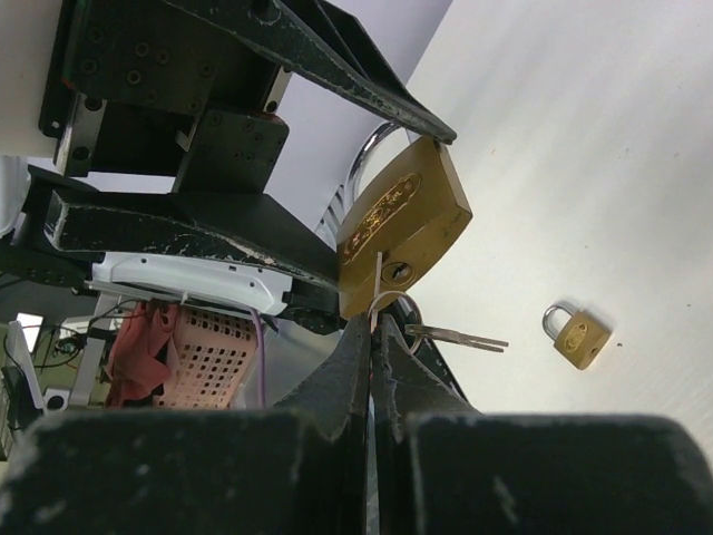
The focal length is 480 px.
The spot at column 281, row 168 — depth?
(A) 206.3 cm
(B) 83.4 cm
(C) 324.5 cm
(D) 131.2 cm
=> B
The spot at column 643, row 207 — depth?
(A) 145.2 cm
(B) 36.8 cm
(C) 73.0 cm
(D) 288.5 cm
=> B
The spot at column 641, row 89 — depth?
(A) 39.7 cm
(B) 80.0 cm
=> A
